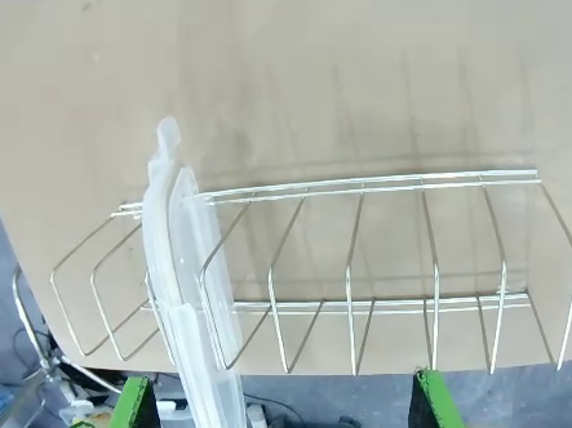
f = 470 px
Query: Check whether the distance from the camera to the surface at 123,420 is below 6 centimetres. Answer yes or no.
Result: no
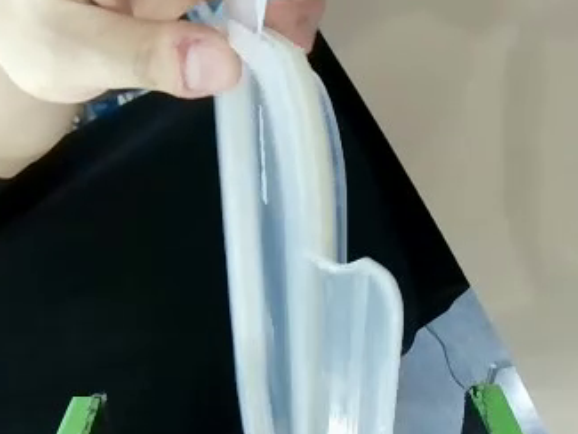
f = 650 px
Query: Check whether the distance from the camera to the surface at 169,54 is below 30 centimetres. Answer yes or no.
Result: yes
